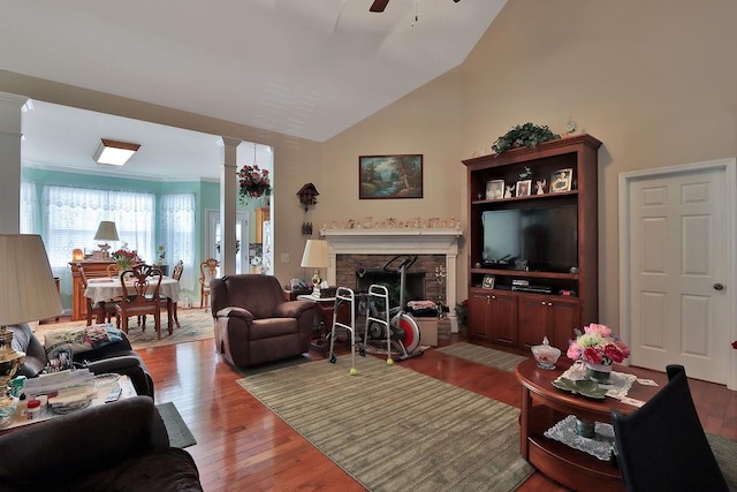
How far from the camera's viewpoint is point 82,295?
6273mm

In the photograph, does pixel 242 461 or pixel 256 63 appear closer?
pixel 242 461

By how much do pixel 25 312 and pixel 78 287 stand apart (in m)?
6.31

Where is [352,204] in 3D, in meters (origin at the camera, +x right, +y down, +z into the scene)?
(-0.25, -0.66, 5.73)

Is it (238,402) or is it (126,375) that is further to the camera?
(238,402)

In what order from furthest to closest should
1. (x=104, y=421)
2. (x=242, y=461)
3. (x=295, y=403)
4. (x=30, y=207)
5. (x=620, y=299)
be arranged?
(x=30, y=207) → (x=620, y=299) → (x=295, y=403) → (x=242, y=461) → (x=104, y=421)

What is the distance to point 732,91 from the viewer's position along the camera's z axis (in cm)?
325

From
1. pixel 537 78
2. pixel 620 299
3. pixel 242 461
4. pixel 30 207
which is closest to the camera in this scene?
pixel 242 461

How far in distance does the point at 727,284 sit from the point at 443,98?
4.10 m

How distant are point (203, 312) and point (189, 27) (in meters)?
5.12

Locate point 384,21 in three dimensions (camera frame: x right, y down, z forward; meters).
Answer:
(0.18, -2.59, 4.14)

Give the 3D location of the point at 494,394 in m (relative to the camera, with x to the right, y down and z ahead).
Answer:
(1.09, 1.28, 3.11)

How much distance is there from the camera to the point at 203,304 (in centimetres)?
751

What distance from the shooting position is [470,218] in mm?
5012

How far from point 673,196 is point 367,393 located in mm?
3570

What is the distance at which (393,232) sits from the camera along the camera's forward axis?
17.7 ft

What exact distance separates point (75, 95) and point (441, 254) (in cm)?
483

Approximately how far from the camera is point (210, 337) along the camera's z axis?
5.11 meters

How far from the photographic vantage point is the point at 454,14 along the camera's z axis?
4.59 metres

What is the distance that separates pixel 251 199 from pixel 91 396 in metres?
7.19

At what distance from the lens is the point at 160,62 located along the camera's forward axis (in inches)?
147

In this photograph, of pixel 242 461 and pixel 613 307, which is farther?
pixel 613 307

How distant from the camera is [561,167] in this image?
4422 millimetres
